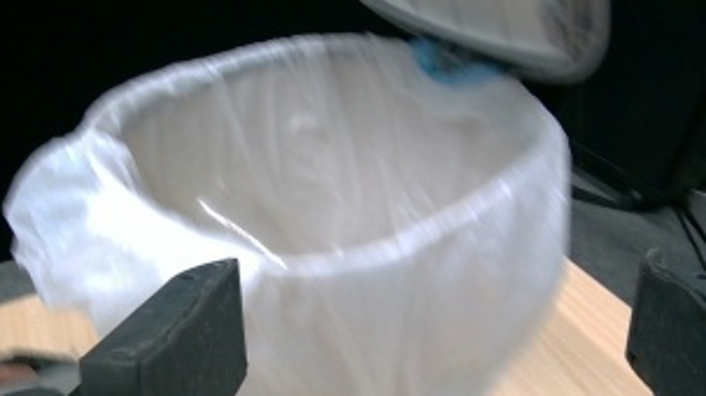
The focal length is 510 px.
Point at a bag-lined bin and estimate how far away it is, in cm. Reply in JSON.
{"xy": [364, 322], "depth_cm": 18.5}
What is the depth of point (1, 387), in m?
0.244
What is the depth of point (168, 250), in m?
0.169
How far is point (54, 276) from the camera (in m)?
0.192
